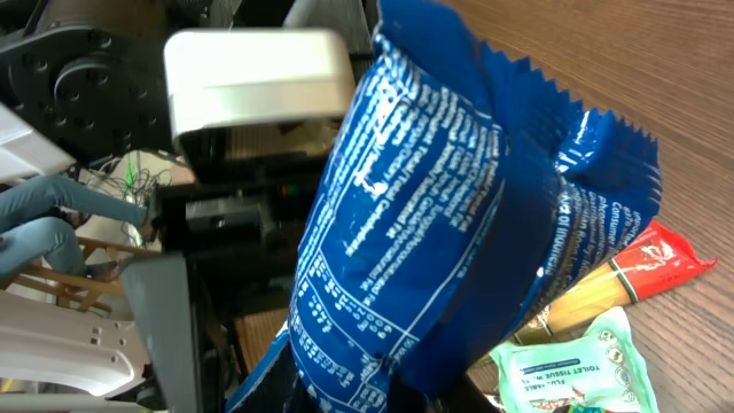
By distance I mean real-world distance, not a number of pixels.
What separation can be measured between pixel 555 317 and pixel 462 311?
1.068 ft

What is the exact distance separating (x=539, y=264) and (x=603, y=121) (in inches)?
1.21

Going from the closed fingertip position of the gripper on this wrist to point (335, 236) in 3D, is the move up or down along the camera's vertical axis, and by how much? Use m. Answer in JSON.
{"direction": "up", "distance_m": 0.030}

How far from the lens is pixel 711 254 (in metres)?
0.320

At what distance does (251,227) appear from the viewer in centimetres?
14.3

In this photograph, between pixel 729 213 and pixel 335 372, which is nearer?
pixel 335 372

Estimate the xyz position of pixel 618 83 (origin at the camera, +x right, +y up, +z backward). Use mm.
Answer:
(292, 139, -422)

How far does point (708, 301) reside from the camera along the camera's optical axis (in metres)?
0.308

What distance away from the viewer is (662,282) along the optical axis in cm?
30.5

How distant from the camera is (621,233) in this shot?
0.225 feet

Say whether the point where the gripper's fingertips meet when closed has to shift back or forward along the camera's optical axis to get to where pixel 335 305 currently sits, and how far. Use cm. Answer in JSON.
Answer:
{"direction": "back", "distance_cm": 3.5}

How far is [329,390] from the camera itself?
0.213 feet

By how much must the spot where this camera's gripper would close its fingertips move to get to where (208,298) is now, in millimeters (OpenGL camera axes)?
(-60, -1, -48)

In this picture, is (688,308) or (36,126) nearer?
(36,126)

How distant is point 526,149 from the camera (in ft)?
0.199

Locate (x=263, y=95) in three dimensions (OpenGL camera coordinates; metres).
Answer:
(-0.022, 0.024, -0.080)

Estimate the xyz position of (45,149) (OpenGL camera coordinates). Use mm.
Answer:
(-136, 23, -157)

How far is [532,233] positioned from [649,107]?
1.468 feet

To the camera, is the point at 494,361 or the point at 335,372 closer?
the point at 335,372

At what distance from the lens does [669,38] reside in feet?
1.356

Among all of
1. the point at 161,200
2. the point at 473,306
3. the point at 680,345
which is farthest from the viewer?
the point at 680,345

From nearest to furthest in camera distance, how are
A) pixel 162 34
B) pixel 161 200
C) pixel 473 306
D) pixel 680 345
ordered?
pixel 473 306 < pixel 161 200 < pixel 162 34 < pixel 680 345

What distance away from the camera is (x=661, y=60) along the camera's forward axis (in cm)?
40.8

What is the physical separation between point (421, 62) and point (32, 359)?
1.329 ft

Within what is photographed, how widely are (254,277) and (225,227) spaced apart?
0.092 ft

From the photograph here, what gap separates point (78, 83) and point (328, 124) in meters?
0.111

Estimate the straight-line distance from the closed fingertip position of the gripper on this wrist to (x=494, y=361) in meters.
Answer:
0.289
